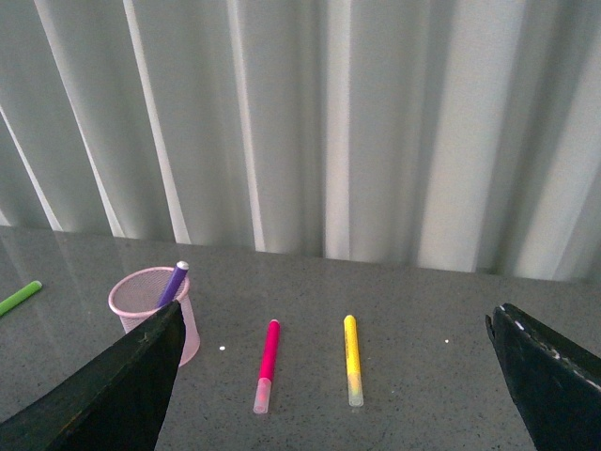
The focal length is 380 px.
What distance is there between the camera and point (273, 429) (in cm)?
38.7

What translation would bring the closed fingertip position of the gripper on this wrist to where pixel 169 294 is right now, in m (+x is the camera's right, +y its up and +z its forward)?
(-0.147, -0.046, 0.296)

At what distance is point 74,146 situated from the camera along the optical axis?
707mm

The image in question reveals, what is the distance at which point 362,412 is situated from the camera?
0.402 meters

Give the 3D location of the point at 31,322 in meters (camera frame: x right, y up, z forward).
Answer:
(-0.396, -0.136, 0.545)

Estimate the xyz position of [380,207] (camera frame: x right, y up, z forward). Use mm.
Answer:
(131, 37, 612)

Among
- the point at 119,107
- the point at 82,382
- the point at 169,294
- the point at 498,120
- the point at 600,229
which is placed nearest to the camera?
the point at 82,382

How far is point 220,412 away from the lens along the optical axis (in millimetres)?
407

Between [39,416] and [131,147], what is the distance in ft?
2.277

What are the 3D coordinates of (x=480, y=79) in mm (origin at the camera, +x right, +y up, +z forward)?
(230, 193, 476)

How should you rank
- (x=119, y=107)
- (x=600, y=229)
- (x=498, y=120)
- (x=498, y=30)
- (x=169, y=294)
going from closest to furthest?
(x=169, y=294), (x=498, y=30), (x=498, y=120), (x=600, y=229), (x=119, y=107)

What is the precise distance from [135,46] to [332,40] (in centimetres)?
27.9

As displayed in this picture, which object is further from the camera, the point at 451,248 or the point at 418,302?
the point at 451,248

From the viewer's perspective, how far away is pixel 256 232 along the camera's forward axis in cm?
69.4

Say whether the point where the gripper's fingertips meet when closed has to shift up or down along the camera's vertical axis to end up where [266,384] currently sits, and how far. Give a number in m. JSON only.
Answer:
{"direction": "down", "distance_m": 0.155}

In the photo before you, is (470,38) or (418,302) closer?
(470,38)

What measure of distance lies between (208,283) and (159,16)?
402mm

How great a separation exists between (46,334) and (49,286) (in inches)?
5.00

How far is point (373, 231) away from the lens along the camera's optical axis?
0.634 metres

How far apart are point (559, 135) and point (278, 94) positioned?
39.7 cm

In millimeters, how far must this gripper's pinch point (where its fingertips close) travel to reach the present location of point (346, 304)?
474

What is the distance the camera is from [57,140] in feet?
2.301

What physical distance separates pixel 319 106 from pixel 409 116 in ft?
0.449

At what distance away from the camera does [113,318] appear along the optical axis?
54.6cm

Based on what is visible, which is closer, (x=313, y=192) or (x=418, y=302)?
(x=418, y=302)

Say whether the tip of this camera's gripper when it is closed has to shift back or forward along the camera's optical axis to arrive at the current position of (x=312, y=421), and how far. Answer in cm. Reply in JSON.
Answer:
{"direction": "forward", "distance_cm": 29.4}

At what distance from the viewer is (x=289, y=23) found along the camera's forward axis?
0.514 m
